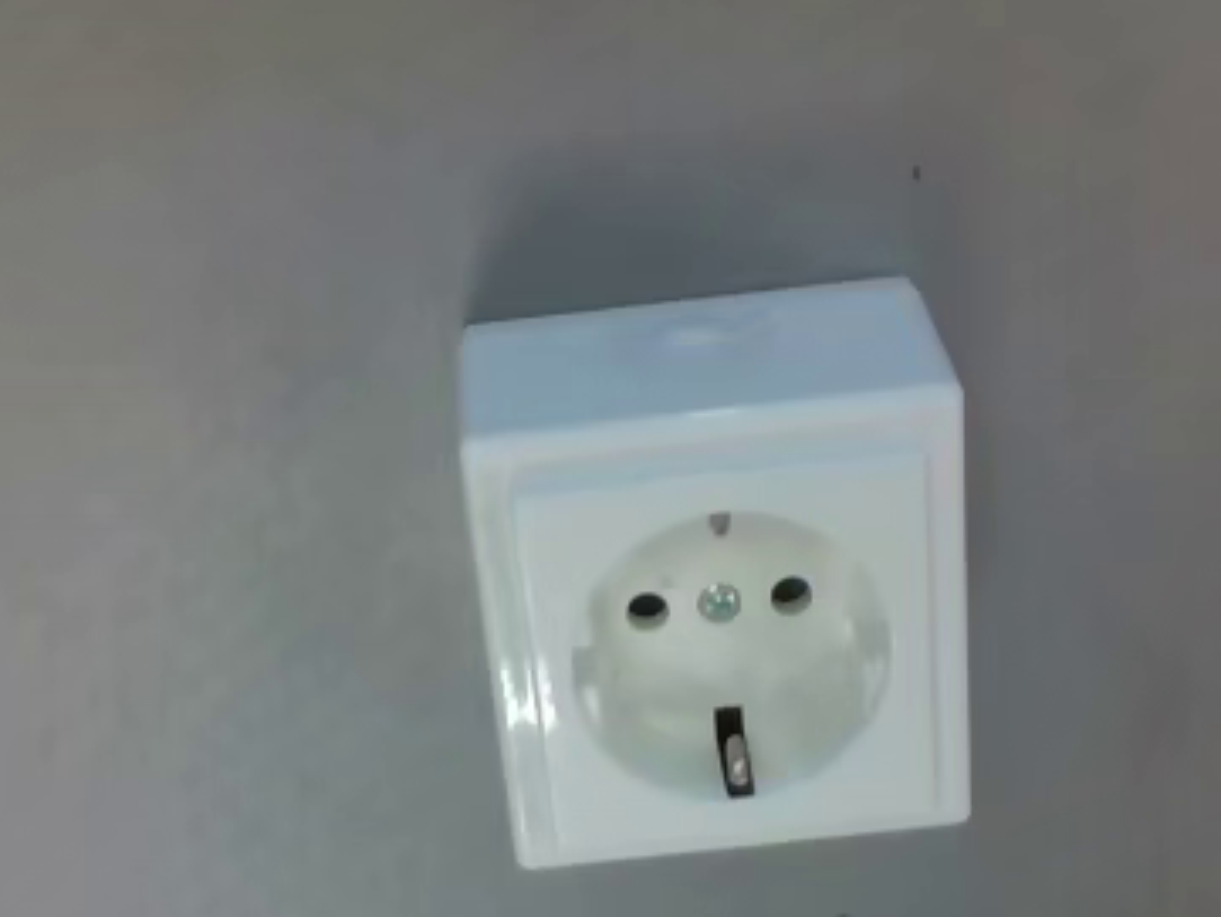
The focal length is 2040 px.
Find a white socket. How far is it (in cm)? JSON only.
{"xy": [711, 485], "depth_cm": 24.6}
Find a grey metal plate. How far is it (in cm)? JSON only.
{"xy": [5, 874], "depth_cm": 32.5}
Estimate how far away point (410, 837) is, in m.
0.324
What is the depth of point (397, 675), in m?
0.311
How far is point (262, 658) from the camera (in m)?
0.309
